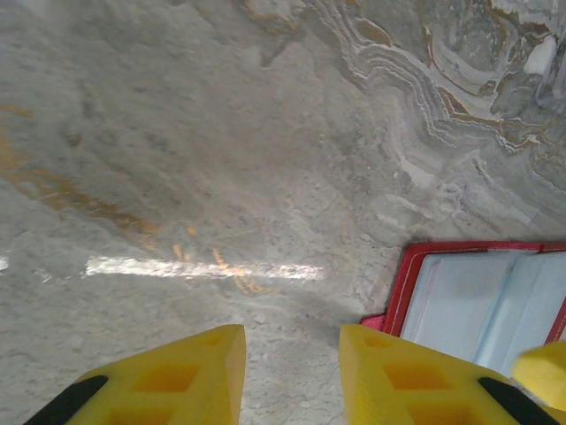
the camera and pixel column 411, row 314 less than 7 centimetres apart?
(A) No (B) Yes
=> A
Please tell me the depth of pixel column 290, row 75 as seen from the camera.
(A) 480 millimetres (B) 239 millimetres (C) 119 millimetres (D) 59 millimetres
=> C
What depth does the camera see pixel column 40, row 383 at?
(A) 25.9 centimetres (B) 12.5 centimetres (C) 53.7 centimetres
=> B
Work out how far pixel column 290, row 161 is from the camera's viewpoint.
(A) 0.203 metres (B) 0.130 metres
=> B
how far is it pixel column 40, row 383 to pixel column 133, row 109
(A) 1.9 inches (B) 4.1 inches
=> B
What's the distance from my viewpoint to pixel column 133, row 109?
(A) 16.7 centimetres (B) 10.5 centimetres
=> B
